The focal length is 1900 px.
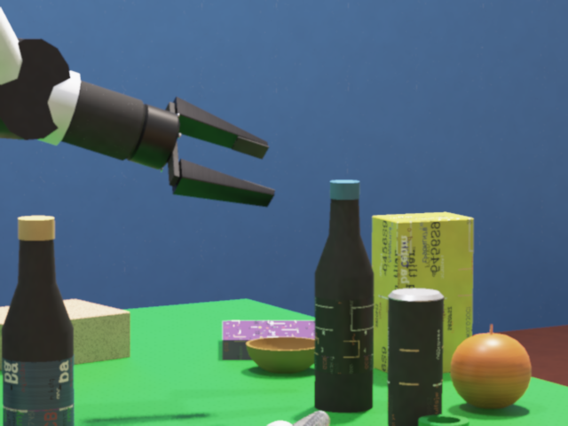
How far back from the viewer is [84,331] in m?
2.16

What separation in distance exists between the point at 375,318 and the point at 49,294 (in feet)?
2.10

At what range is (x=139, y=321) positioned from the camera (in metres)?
2.46

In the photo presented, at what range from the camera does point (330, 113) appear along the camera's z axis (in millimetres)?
5940

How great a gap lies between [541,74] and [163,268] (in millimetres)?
1523

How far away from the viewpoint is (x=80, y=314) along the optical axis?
7.152ft

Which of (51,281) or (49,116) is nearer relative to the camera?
(51,281)

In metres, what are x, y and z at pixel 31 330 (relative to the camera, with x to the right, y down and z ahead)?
(-0.208, 0.097, 1.559)

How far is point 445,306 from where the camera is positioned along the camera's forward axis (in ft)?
6.91

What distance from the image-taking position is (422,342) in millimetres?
1800

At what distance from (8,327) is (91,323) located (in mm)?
600

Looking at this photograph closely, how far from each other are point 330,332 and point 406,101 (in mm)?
4221

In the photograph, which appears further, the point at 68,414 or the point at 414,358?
the point at 414,358

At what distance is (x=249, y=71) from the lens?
5780 millimetres

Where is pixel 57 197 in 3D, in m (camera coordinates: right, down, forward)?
(-0.657, -0.045, 5.496)

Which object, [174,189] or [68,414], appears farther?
[174,189]

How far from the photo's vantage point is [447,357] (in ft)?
6.94
